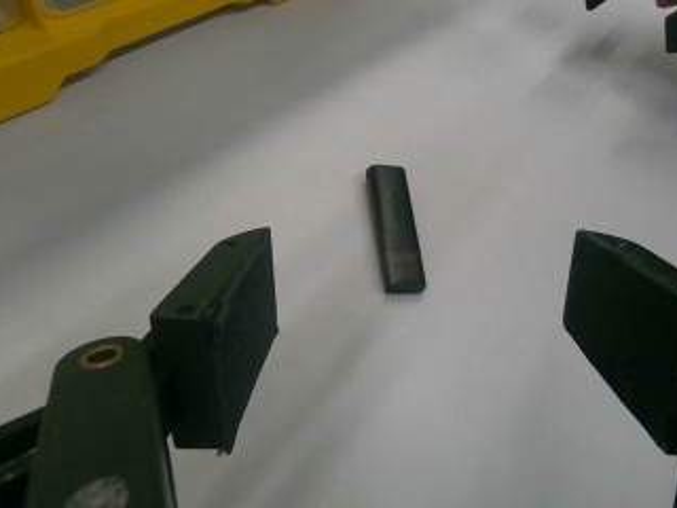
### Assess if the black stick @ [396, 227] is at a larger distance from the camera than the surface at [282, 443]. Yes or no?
Yes

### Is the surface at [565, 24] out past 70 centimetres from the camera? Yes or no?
No

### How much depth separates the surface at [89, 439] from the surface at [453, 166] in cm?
Approximately 17.7 centimetres

